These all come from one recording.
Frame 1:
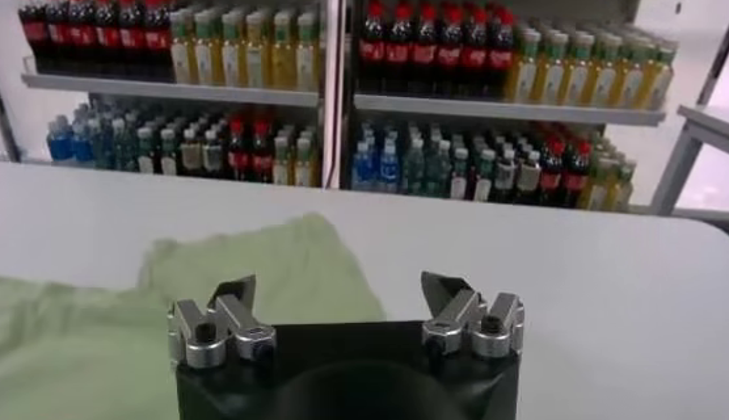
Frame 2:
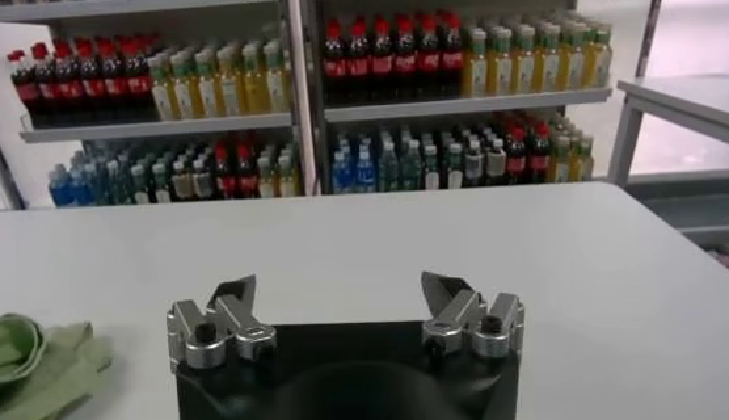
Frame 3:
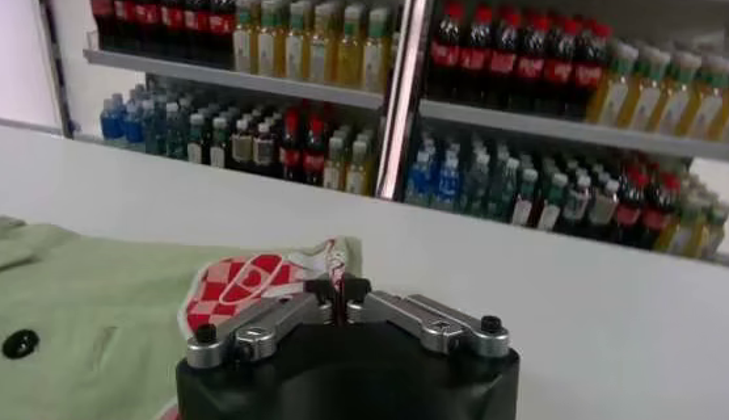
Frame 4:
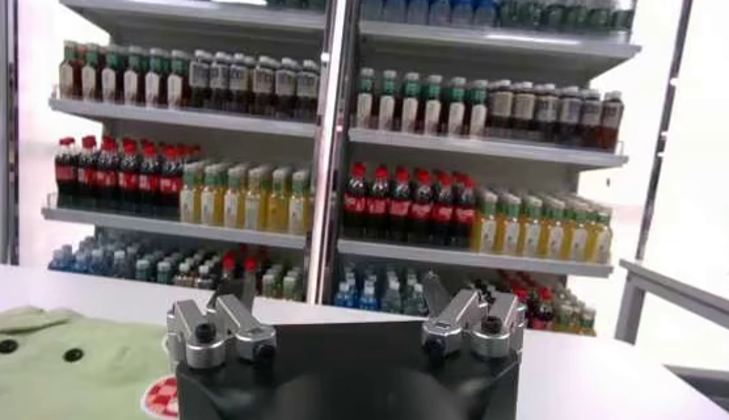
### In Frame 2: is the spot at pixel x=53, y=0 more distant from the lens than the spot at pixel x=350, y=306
Yes.

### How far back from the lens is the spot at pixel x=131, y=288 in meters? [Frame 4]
0.6 m.

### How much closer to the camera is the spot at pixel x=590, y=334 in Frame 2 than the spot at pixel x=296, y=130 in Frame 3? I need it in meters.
0.9 m.

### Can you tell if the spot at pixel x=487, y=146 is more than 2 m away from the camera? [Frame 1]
No.

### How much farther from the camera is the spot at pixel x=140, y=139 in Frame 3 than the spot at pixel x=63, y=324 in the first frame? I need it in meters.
1.0 m.

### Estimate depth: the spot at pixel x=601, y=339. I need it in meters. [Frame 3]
0.3 m.

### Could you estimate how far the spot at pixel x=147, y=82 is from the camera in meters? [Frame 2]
1.3 m.

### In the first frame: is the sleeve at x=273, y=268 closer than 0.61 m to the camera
Yes.

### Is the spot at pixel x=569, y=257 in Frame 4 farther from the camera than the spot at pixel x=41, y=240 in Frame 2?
Yes.

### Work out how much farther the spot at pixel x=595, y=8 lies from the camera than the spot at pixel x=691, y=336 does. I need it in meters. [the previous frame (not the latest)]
1.0 m.

